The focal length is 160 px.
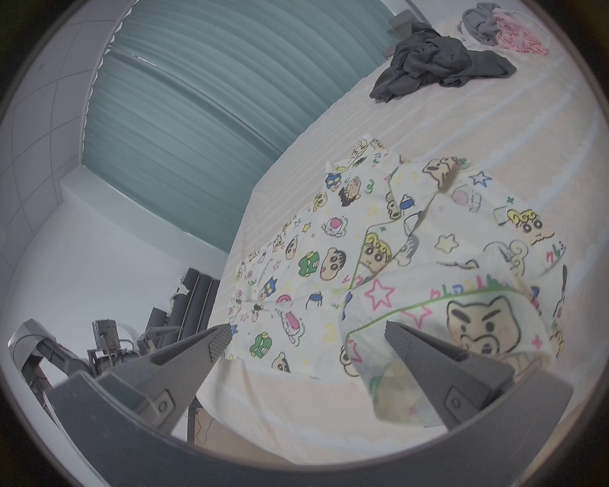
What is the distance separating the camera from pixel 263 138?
4.288 feet

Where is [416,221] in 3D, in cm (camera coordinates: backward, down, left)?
(-15.7, -2.5, -12.3)

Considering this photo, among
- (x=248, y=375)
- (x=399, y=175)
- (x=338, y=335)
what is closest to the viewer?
(x=338, y=335)

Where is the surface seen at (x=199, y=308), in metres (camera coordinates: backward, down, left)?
(-1.659, 0.766, 1.233)

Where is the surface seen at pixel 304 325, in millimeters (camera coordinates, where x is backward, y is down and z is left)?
(-202, 107, 0)

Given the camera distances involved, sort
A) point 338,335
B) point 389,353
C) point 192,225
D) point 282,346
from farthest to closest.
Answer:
point 192,225
point 282,346
point 338,335
point 389,353

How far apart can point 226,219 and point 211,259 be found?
2.033 feet

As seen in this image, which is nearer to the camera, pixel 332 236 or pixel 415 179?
pixel 415 179

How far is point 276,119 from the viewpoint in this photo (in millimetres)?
1191

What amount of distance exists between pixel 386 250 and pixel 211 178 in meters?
1.901

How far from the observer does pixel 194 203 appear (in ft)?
5.668

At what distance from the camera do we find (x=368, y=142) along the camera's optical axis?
0.294 metres

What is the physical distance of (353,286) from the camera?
6.90 inches

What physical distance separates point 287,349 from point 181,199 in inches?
85.39

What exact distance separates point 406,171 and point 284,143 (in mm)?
1467

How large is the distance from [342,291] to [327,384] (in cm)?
10.8

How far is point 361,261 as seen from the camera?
17.9 centimetres

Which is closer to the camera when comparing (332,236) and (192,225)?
(332,236)

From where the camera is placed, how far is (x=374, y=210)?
218 millimetres

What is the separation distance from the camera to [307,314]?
0.204m

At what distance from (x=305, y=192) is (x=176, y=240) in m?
2.184

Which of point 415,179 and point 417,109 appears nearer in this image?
point 415,179

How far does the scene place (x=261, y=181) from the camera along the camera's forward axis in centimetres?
120.6
